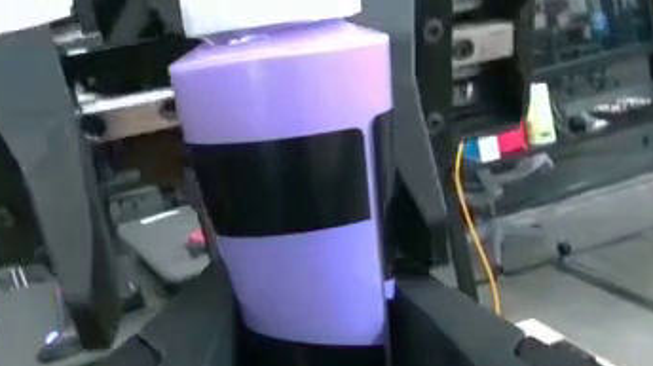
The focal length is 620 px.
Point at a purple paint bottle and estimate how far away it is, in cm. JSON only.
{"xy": [281, 82], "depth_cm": 8.2}
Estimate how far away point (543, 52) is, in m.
4.074
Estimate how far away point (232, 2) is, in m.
0.084
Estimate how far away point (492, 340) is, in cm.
7.3
